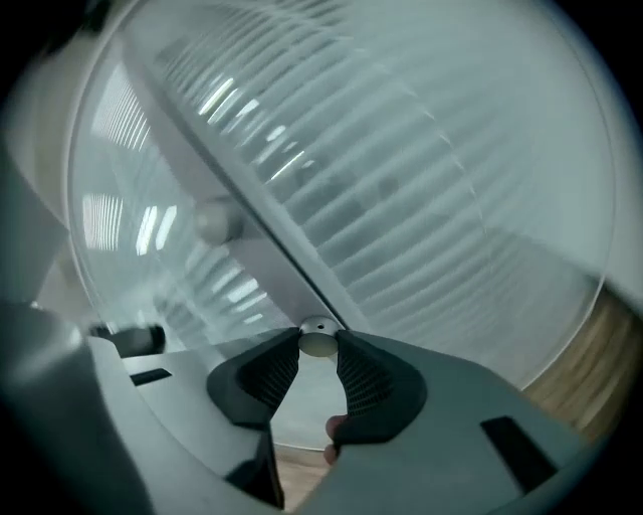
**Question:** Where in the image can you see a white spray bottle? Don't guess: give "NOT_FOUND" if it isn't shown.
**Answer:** NOT_FOUND

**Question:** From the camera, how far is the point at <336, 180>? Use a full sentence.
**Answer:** The point at <336, 180> appears at a camera distance of 5 inches.

